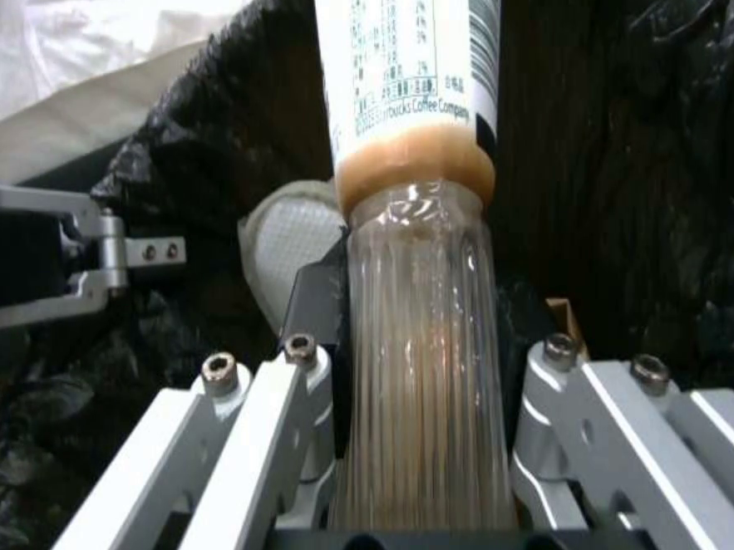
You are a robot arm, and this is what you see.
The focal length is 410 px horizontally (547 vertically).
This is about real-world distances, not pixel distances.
[request] What's the spatial distance between the spot at pixel (121, 108) and the spot at pixel (12, 103)?
[reply] 8.8 centimetres
[request] Give the depth of the spot at pixel (150, 72) relative to the camera.
[reply] 41.9 centimetres
[request] what is distance of the spot at pixel (169, 30) to the camera
[reply] 40.4 centimetres
[request] Report the depth value at the spot at pixel (121, 108).
[reply] 42.7 centimetres
